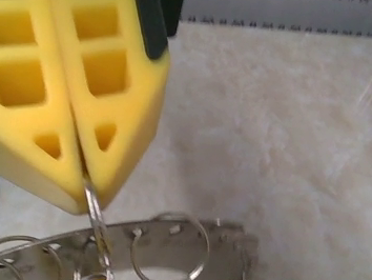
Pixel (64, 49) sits 97 millimeters from the camera.
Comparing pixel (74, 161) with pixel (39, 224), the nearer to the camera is pixel (74, 161).
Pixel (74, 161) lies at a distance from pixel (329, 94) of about 585 millimeters.
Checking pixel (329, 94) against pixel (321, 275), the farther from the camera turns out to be pixel (329, 94).
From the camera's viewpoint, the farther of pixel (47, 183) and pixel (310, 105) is pixel (310, 105).
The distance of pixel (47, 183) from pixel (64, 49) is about 30 millimeters.
